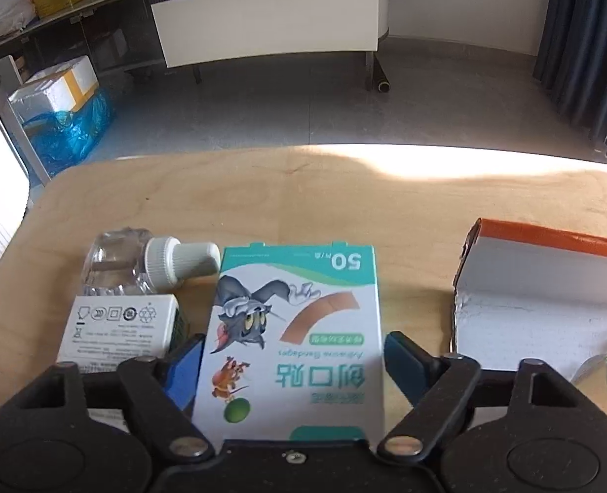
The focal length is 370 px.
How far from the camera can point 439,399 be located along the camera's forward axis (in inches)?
2.72

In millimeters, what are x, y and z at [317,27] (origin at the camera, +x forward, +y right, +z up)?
(839, 38, 574)

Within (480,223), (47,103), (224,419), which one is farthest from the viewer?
(47,103)

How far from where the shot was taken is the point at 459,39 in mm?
1172

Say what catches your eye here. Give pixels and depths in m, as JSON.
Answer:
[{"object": "bandage carton", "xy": [294, 335], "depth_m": 0.109}]

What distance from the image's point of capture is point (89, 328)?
5.50 inches

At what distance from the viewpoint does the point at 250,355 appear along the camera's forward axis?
105mm

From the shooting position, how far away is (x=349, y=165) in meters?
0.236

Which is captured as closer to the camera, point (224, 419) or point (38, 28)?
point (224, 419)

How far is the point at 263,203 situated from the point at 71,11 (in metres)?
1.179

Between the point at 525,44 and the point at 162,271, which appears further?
the point at 525,44

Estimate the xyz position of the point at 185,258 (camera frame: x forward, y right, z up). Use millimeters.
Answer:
(166, -55, -5)

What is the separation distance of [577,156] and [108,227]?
1166mm

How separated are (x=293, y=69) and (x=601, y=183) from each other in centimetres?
112.8

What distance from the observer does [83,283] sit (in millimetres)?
163

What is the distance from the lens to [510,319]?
154 mm

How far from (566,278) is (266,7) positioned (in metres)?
0.923

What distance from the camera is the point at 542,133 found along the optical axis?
91.9 centimetres
